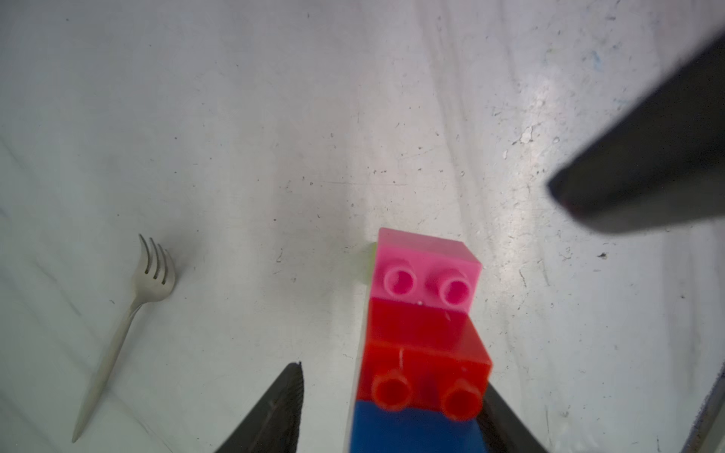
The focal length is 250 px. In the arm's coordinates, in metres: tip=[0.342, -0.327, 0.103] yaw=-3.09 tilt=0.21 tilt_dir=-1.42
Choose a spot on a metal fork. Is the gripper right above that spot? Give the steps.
Metal fork: at (155, 276)
Spot straight below the gripper: (377, 275)
Gap right in the image ≈ -0.149 m
Gap up in the image ≈ 0.001 m
Image right, in the arm's axes = (cos(yaw), sin(yaw)) = (cos(-3.09), sin(-3.09)) = (-0.999, -0.052)
Image up, in the arm's axes = (-sin(yaw), cos(yaw)) = (0.052, -0.999)
Move = gap right · image right + gap up · image up = -0.149 · (-0.999, -0.052) + 0.001 · (0.052, -0.999) = (0.149, 0.007) m
Goal = tip + move = (0.342, -0.327) + (0.149, 0.007) = (0.491, -0.320) m
Length of the move = √(0.149² + 0.007²) = 0.149 m
Lined up (within 0.02 m)? 0.149 ≥ 0.02, so no
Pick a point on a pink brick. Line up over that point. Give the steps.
Pink brick: at (426, 271)
Spot straight below the gripper: (377, 275)
Gap right in the image ≈ 0.014 m
Gap up in the image ≈ 0.044 m
Image right, in the arm's axes = (cos(yaw), sin(yaw)) = (cos(-3.09), sin(-3.09)) = (-0.999, -0.052)
Image up, in the arm's axes = (-sin(yaw), cos(yaw)) = (0.052, -0.999)
Move = gap right · image right + gap up · image up = 0.014 · (-0.999, -0.052) + 0.044 · (0.052, -0.999) = (-0.012, -0.045) m
Goal = tip + move = (0.342, -0.327) + (-0.012, -0.045) = (0.330, -0.372) m
Length of the move = √((-0.012)² + (-0.045)²) = 0.047 m
Already lined up (within 0.02 m)? 0.047 ≥ 0.02, so no
